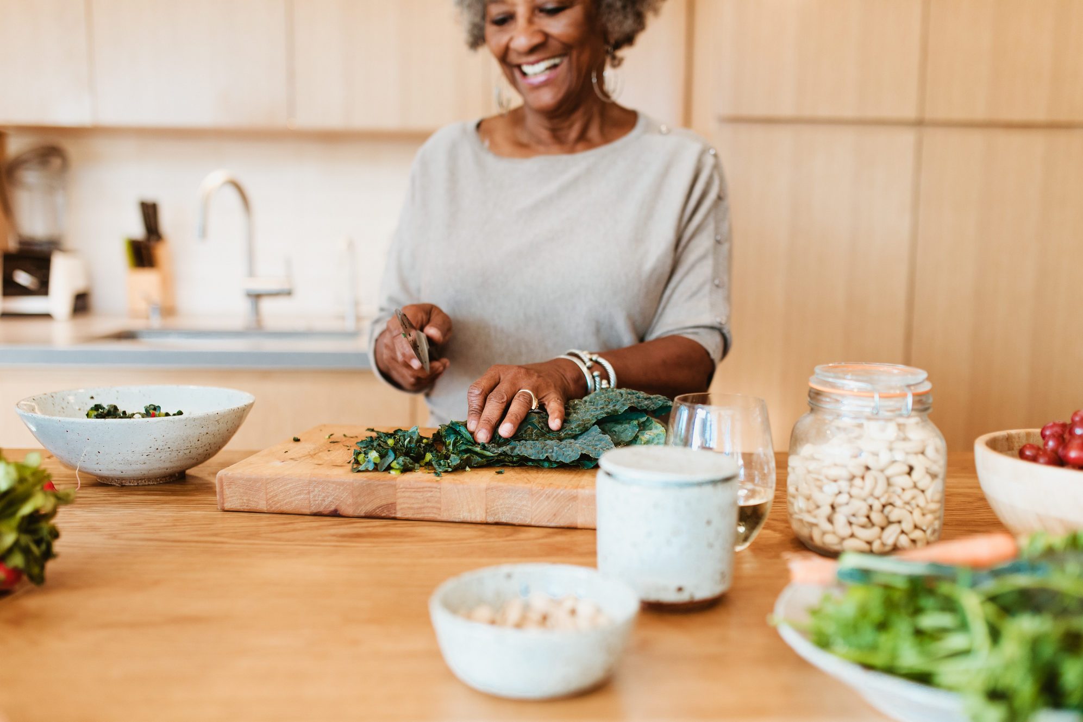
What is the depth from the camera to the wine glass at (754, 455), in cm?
86.2
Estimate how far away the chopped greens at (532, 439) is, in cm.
108.1
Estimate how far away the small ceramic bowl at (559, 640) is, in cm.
59.2
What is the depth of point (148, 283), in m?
2.86
